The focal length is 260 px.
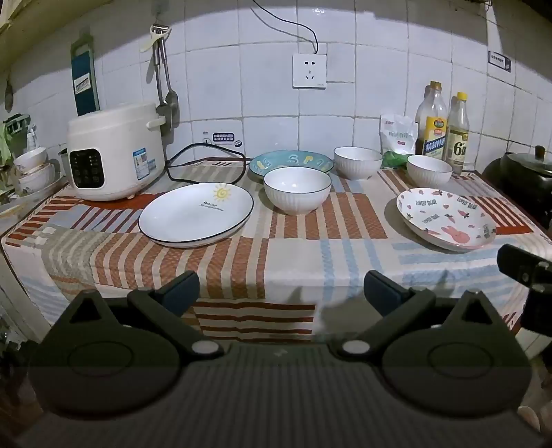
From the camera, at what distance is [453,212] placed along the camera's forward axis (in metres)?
0.424

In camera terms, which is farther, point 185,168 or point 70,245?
point 185,168

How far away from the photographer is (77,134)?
1.337ft

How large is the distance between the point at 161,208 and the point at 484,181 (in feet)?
2.845

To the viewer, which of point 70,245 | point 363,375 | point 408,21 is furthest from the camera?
point 408,21

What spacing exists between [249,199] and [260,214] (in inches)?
1.38

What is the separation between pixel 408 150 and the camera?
0.623 meters

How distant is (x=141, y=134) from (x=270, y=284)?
440mm

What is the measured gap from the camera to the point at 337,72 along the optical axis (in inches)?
22.96

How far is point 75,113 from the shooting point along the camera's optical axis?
0.622 m

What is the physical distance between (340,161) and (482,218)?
1.087ft

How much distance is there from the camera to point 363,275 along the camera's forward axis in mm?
317

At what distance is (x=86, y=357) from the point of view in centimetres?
4.4

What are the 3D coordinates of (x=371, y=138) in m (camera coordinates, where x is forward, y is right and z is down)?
(0.666, 0.258, -0.207)

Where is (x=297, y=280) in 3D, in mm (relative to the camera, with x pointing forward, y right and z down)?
(322, 24, 86)

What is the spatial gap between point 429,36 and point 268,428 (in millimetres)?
818

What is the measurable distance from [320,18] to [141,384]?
0.723 meters

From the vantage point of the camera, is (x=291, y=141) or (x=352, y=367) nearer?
(x=352, y=367)

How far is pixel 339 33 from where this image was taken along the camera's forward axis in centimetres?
52.9

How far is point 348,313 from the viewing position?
341mm

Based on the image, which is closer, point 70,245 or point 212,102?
point 70,245

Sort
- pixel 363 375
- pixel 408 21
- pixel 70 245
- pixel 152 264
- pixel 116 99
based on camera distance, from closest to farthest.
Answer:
pixel 363 375 → pixel 152 264 → pixel 70 245 → pixel 408 21 → pixel 116 99

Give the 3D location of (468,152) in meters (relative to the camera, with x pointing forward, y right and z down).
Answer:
(0.651, 0.615, -0.195)
